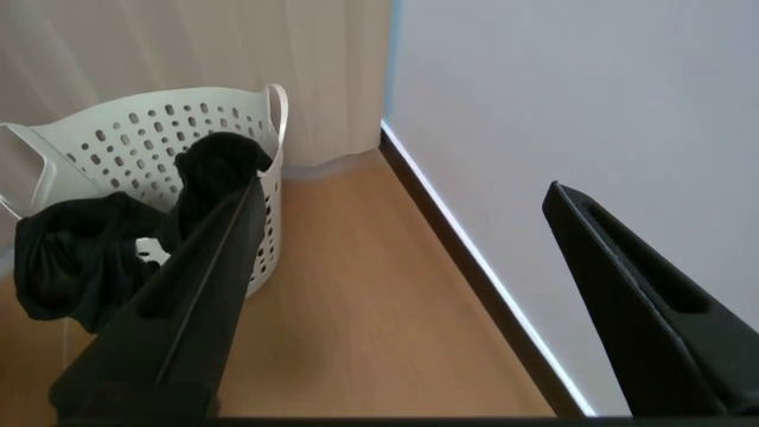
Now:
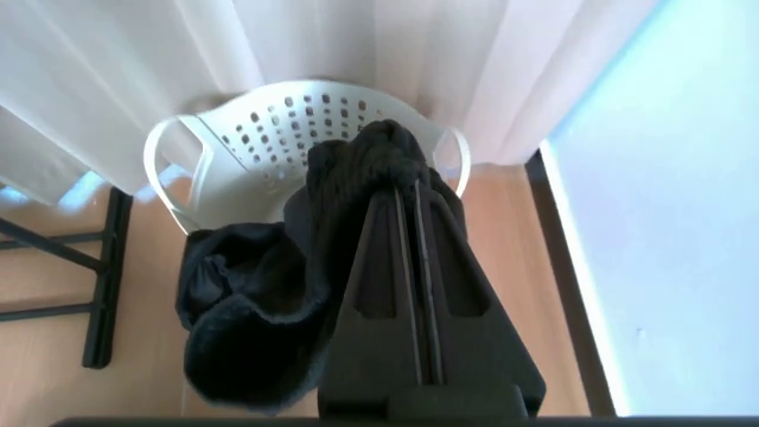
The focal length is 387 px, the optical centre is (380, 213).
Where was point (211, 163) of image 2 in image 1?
[56, 177]
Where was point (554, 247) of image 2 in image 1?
[420, 203]
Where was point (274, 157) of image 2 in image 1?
[135, 181]
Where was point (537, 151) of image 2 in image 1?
[382, 132]
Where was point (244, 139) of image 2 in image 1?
[94, 159]
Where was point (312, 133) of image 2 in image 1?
[168, 151]
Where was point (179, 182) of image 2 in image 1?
hidden
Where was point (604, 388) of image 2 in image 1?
[492, 292]
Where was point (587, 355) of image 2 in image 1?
[473, 275]
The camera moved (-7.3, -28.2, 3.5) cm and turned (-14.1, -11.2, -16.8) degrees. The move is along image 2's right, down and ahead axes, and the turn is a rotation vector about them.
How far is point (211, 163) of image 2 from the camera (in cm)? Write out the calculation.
Same point in image 1: (56, 177)
Lens distortion: small
Corrected for the turn = (56, 177) rotated by (14.1, 11.2, 16.8) degrees = (183, 10)
Parallax in y = 10 - 163 = -153 px
Pixels from centre = 10 - 213 = -203 px
Depth = (focal length · move down - pixels from centre · move ahead) / parallax = (387 · (-28.2) - (-203) · 3.5) / (-153) = (-10913.4 - (-710.5)) / (-153) = -10202.9 / (-153) = 66.7 cm
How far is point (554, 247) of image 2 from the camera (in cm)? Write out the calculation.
Same point in image 1: (420, 203)
Lens distortion: small
Corrected for the turn = (420, 203) rotated by (14.1, 11.2, 16.8) degrees = (517, 129)
Parallax in y = 129 - 247 = -118 px
Pixels from centre = 129 - 213 = -84 px
Depth = (focal length · move down - pixels from centre · move ahead) / parallax = (387 · (-28.2) - (-84) · 3.5) / (-118) = (-10913.4 - (-294)) / (-118) = -10619.4 / (-118) = 90.0 cm
